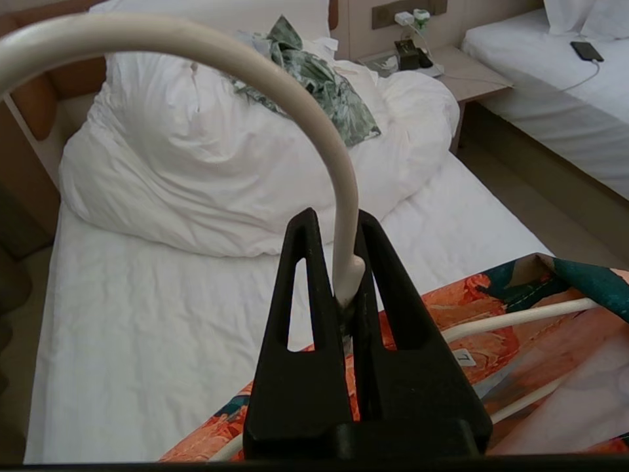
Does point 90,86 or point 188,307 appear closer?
point 188,307

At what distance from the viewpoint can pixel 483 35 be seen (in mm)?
1991

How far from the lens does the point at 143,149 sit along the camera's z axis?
100.8 centimetres

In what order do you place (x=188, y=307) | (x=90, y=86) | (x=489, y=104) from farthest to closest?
1. (x=489, y=104)
2. (x=90, y=86)
3. (x=188, y=307)

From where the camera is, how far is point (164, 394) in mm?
818

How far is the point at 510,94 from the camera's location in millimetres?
1822

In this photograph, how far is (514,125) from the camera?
6.131ft

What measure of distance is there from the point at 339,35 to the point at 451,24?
0.587 meters

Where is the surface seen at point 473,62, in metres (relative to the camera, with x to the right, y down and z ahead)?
(0.706, -0.772, 1.938)

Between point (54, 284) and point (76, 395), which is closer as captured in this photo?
point (76, 395)

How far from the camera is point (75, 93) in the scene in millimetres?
1484

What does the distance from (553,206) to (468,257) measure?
3.939 feet

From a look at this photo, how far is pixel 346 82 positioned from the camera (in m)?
1.001

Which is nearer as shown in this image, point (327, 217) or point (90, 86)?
point (327, 217)

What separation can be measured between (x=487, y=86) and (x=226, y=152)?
1.297 meters

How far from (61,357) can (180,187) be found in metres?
0.457

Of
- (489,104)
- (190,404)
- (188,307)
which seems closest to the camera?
(190,404)

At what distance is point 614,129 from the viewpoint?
1.436 meters

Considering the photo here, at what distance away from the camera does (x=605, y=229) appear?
173.3 cm

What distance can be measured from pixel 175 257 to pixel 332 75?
59.0 cm

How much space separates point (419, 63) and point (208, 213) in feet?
4.327

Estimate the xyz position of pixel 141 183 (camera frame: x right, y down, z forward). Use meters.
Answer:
(-0.433, -0.130, 1.048)

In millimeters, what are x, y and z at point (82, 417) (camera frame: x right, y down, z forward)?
(-448, 351, 793)
